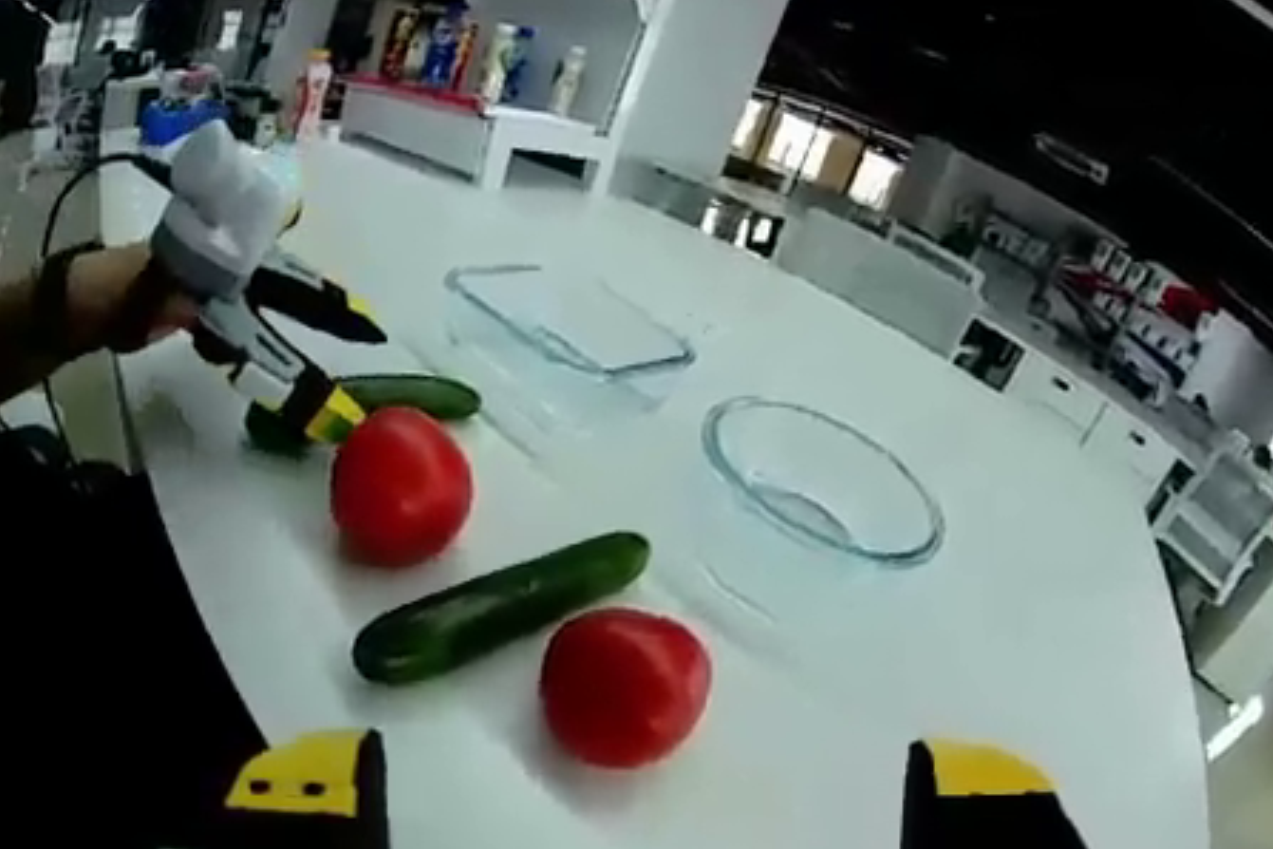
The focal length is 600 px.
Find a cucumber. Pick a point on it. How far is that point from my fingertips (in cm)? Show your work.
Where the fingertips would meet: at (705, 699), depth ≈ 12.8 cm
Cucumber: at (422, 639), depth ≈ 21.6 cm
Ahead = object depth - fingertip depth = 21.6 - 12.8 = 8.8 cm
Right of the fingertips ≈ -10.3 cm
Down from the fingertips ≈ 1.7 cm
Distance = √(ahead² + right² + down²) = √(8.8² + (-10.3)² + 1.7²) = 13.7 cm
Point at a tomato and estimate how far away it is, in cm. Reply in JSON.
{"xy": [625, 673], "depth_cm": 20.6}
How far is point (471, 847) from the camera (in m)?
0.176
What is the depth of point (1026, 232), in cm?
551.5
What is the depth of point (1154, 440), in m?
1.739
